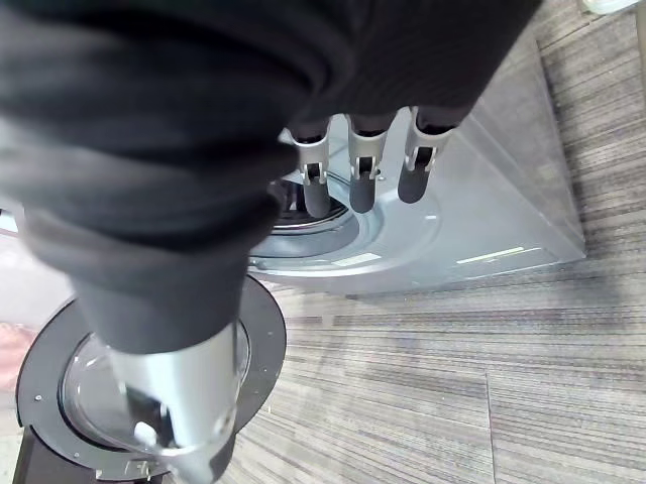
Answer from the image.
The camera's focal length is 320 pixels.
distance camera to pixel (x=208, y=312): 70 mm
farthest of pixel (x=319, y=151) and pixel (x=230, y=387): pixel (x=319, y=151)
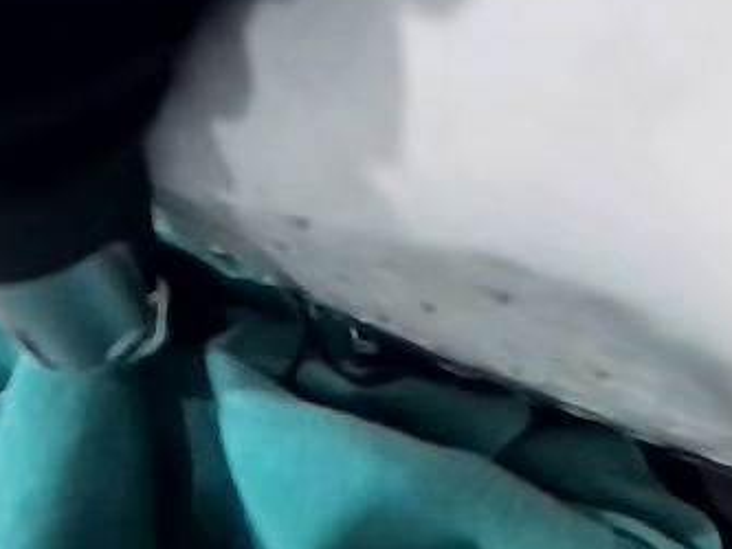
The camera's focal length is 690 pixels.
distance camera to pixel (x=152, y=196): 82 mm
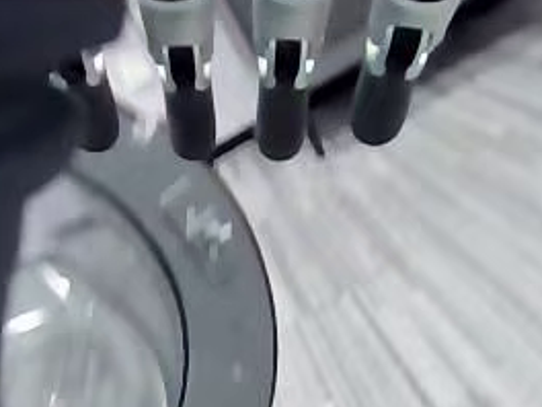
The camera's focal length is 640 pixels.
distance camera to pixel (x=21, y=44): 65 mm
